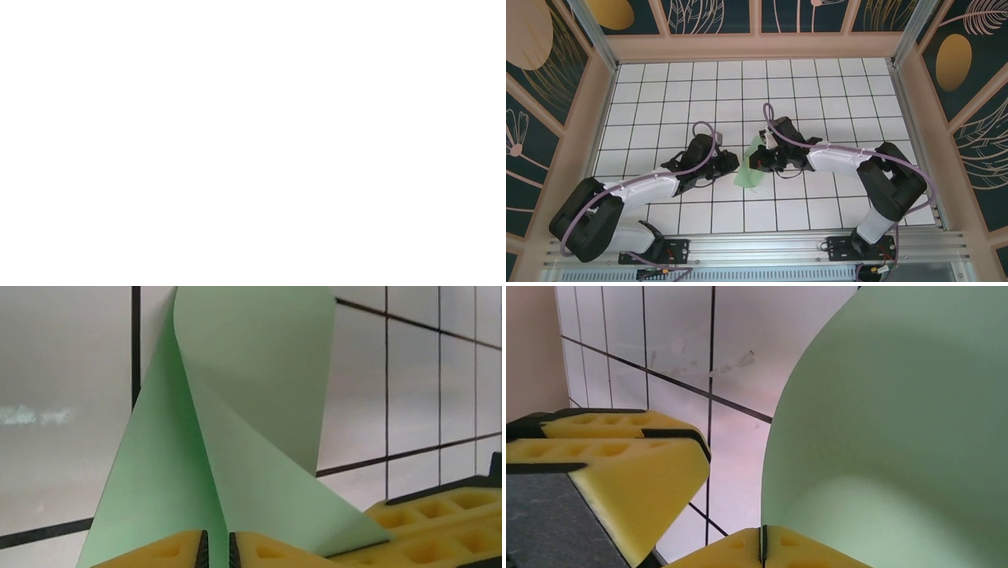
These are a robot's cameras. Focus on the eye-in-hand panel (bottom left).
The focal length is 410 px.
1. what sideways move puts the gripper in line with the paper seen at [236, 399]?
right: 0.8 cm
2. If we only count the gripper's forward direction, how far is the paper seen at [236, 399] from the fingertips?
about 9.7 cm
